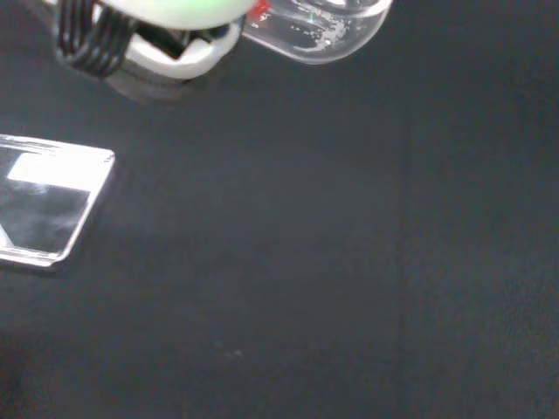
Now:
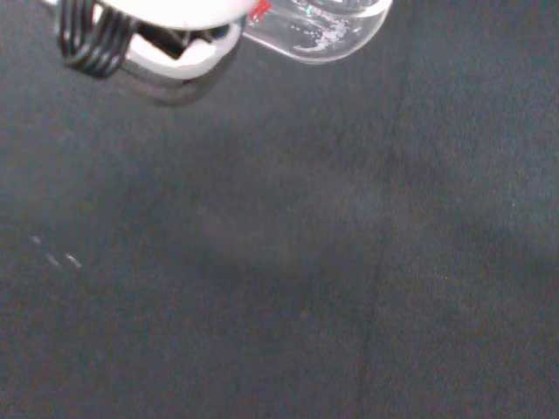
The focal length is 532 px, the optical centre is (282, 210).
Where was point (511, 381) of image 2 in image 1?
[487, 402]
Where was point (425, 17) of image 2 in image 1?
[416, 185]
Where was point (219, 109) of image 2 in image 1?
[302, 255]
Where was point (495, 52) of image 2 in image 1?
[461, 204]
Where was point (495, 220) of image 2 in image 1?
[470, 310]
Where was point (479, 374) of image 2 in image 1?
[469, 399]
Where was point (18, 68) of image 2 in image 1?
[187, 242]
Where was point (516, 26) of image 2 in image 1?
[472, 185]
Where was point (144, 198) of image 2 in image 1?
[270, 313]
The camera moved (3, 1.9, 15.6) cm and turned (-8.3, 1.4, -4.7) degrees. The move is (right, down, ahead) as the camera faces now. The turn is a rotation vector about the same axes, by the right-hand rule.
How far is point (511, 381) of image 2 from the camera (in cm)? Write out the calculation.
Same point in image 1: (487, 402)
Lens distortion: small
Corrected for the turn = (487, 402) rotated by (8.3, -1.4, 4.7) degrees = (452, 332)
Parallax in x = 452 - 511 = -59 px
Pixels from centre = 452 - 282 = 170 px
Depth = (focal length * move right - pixels from centre * move ahead) / parallax = (532 * 3 - 170 * 15.6) / (-59) = (1596 - 2652) / (-59) = -1056 / (-59) = 17.9 cm
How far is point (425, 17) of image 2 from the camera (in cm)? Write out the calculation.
Same point in image 1: (416, 185)
Lens distortion: small
Corrected for the turn = (416, 185) rotated by (8.3, -1.4, 4.7) degrees = (409, 118)
Parallax in y = 118 - 17 = 101 px
Pixels from centre = 118 - 210 = -92 px
Depth = (focal length * move down - pixels from centre * move ahead) / parallax = (532 * 1.9 - (-92) * 15.6) / 101 = (1010.8 - (-1435.2)) / 101 = 2446 / 101 = 24.2 cm
